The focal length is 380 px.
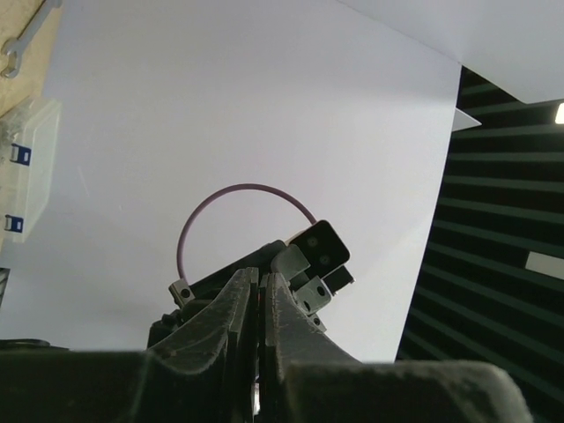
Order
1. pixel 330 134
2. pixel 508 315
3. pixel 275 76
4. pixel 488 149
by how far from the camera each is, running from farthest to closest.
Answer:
1. pixel 488 149
2. pixel 508 315
3. pixel 330 134
4. pixel 275 76

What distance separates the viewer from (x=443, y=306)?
8.440ft

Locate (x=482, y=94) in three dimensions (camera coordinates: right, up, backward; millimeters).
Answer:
(1375, 800, -2588)

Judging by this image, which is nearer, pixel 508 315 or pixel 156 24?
pixel 156 24

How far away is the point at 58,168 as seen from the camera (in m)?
0.709

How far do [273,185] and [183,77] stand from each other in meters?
0.293

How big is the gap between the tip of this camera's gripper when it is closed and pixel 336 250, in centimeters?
18.4

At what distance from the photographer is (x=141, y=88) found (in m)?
0.748

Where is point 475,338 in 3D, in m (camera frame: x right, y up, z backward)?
(1.193, -0.785, -2.315)

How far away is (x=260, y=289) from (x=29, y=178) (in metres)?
0.550

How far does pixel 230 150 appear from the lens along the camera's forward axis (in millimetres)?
819

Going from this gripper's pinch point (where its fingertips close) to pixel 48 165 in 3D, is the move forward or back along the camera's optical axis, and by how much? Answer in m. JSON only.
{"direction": "forward", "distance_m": 0.478}

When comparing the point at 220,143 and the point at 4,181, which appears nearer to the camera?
the point at 4,181

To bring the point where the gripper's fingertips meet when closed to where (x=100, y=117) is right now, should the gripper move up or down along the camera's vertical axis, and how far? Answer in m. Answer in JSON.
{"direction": "up", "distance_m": 0.206}

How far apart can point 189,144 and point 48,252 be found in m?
0.341

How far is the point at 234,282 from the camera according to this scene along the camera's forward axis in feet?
0.394

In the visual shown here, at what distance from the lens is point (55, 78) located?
0.697 meters

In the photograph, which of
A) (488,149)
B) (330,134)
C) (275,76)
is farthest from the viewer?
(488,149)

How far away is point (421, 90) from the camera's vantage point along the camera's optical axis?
0.980 meters

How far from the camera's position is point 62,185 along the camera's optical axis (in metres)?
0.713

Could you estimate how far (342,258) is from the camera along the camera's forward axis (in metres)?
0.324

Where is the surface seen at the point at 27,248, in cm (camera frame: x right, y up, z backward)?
(-47.6, -7.0, -70.1)

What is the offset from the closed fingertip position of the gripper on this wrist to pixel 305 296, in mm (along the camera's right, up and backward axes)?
(24, -33, -111)

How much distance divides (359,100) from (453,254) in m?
1.993

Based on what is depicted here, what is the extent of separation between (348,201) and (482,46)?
0.483m

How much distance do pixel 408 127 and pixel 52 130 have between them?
79.0 cm

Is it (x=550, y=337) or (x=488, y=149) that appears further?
(x=488, y=149)
